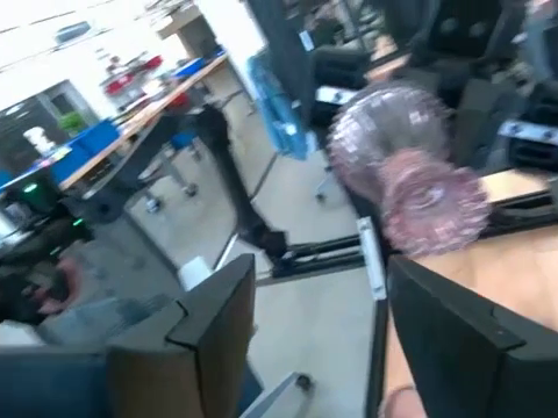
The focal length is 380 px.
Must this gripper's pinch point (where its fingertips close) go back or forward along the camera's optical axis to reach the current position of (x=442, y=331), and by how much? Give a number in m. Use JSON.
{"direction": "back", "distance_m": 0.033}

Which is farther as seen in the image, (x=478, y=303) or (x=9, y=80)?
(x=9, y=80)

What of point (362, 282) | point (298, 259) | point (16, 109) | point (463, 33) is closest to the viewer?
point (463, 33)

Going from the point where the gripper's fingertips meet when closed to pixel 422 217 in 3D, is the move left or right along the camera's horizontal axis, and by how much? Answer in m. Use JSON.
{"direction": "right", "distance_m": 0.041}

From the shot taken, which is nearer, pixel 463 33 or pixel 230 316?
pixel 230 316

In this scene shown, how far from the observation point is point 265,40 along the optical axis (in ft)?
1.85

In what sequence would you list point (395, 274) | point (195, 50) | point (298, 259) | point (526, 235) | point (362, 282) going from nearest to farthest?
point (395, 274) → point (526, 235) → point (298, 259) → point (362, 282) → point (195, 50)

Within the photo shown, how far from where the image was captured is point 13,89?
4.29m

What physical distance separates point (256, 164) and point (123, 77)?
222.6 centimetres

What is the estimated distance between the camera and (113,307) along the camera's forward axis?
53.12 inches

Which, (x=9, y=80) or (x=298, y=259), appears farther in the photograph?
(x=9, y=80)

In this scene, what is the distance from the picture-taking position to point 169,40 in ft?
17.44

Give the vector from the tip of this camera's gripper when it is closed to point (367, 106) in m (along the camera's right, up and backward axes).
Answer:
(0.031, 0.070, -0.081)

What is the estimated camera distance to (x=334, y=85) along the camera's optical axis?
0.27 m

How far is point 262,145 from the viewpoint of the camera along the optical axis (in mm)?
4627

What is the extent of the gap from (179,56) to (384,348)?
218.77 inches

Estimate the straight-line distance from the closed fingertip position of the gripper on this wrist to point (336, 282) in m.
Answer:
1.96

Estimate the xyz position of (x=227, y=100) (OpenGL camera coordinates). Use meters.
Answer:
(-0.781, 1.657, -5.770)

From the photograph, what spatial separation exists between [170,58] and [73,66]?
4.053 ft

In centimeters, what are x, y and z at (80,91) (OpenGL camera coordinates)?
(-244.0, 145.7, -470.0)

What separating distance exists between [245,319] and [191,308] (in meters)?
0.03

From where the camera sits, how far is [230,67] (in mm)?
5759

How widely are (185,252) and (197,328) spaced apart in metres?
3.34

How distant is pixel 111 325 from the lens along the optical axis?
1.31 m

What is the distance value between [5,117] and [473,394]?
5.12 metres

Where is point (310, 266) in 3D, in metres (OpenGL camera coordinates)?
(0.072, -0.127, -0.838)

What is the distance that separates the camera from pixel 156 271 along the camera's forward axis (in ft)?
4.22
